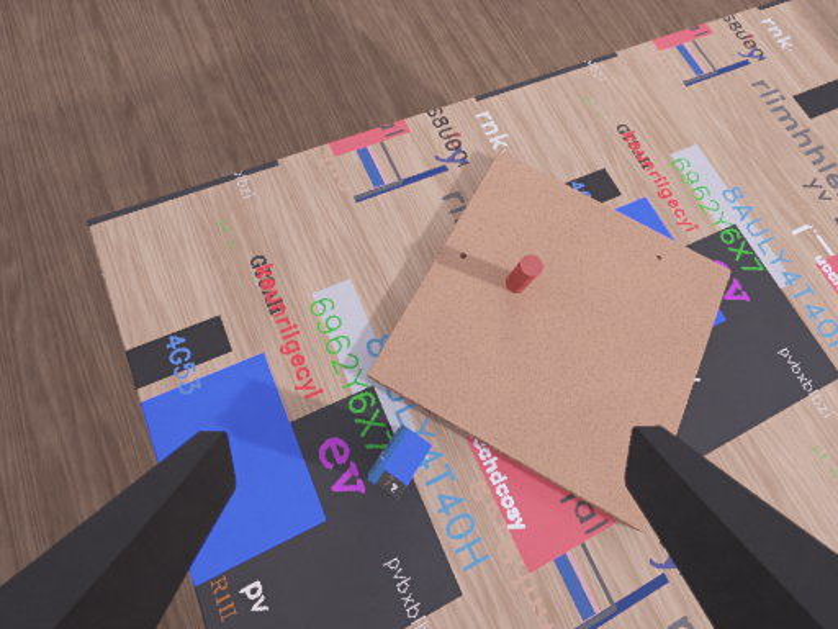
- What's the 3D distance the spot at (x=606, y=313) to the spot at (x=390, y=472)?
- 20cm.
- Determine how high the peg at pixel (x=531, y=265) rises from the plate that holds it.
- 4cm.
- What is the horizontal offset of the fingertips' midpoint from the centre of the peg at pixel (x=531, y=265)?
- 15cm.
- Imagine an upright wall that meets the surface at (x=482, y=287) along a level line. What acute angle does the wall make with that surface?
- 90 degrees.
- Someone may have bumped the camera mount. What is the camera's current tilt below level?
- 73 degrees.
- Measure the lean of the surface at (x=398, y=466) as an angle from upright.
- 90 degrees.
